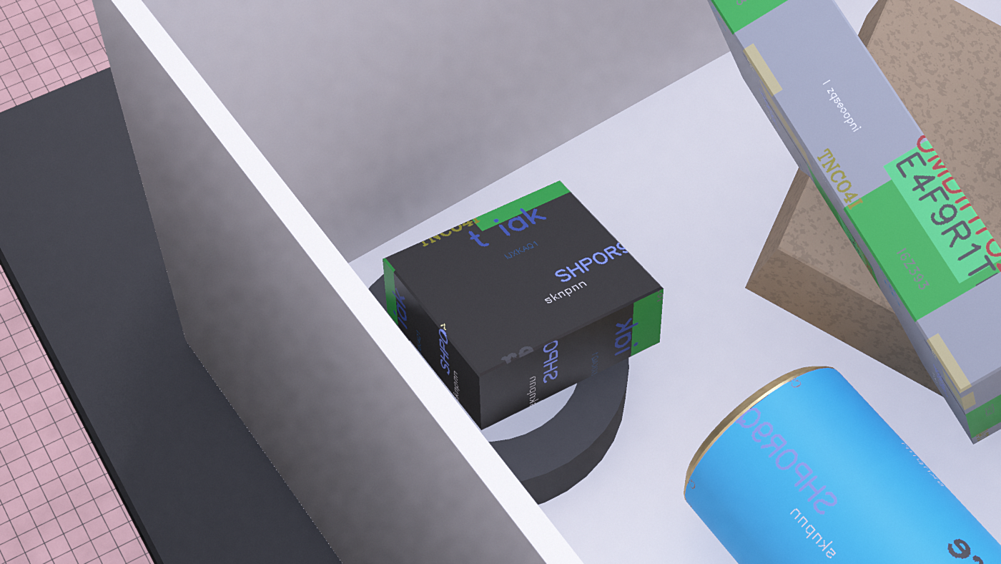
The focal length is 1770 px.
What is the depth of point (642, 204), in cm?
76.3
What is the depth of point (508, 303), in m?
0.656
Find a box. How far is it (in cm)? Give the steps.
Pixel: (522, 303)
Edges: (482, 214), (568, 387)
Size in the image = sqrt((568 - 482)^2 + (387 - 214)^2) = 193 px
Real size: about 7.7 cm
Distance from the camera = focal length * real size / size in the image = 1770 * 7.7 / 193 = 70.6 cm
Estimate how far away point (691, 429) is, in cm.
70.1
